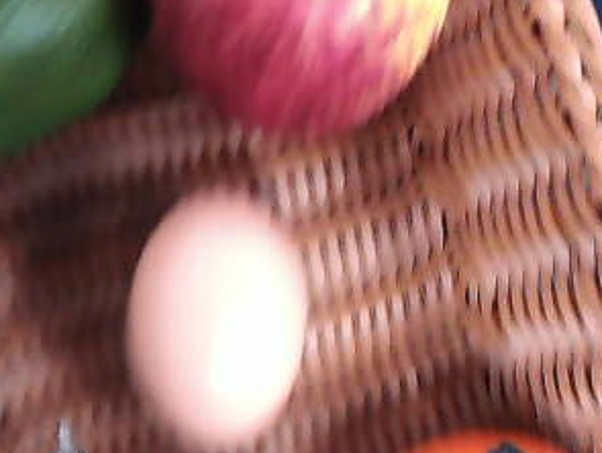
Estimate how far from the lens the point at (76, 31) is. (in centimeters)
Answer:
about 21.3 centimeters
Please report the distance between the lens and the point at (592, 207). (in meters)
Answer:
about 0.216 meters
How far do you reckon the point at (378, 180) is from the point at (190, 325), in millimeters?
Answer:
about 77 millimeters
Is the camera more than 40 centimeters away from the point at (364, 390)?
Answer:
no
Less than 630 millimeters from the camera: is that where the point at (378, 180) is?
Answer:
yes
